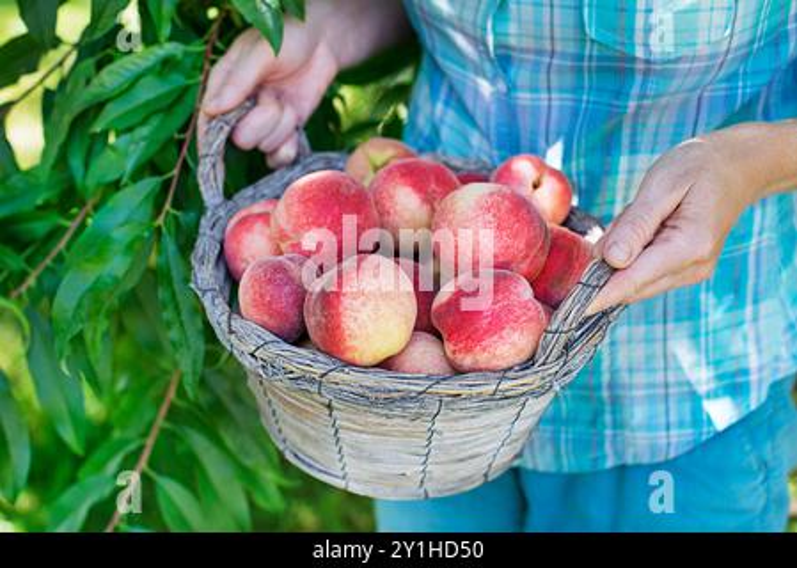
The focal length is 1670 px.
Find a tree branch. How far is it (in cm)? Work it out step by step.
Position in the image: (194, 119)
Edges: (162, 224), (222, 11)
Size in the image = √((222 - 162)² + (224 - 11)²) = 221 px
Real size ≈ 16.0 cm
Distance = focal length × real size / size in the image = 1670 × 16.0 / 221 = 120.9 cm
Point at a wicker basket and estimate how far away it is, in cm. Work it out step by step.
Position in the image: (380, 402)
Edges: (196, 277), (522, 444)
Size in the image = √((522 - 196)² + (444 - 277)²) = 366 px
Real size ≈ 22.9 cm
Distance = focal length × real size / size in the image = 1670 × 22.9 / 366 = 104.5 cm
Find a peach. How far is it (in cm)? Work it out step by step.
Position in the image: (489, 320)
Edges: (432, 320), (547, 320)
Size in the image = 547 - 432 = 115 px
Real size ≈ 7.2 cm
Distance = focal length × real size / size in the image = 1670 × 7.2 / 115 = 104.6 cm
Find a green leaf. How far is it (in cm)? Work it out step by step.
Position in the image: (180, 309)
Edges: (165, 224), (192, 396)
Size in the image = √((192 - 165)² + (396 - 224)²) = 174 px
Real size ≈ 12.3 cm
Distance = focal length × real size / size in the image = 1670 × 12.3 / 174 = 118.1 cm
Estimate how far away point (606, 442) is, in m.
1.233
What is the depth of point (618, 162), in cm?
118.7
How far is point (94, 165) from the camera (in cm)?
119.2
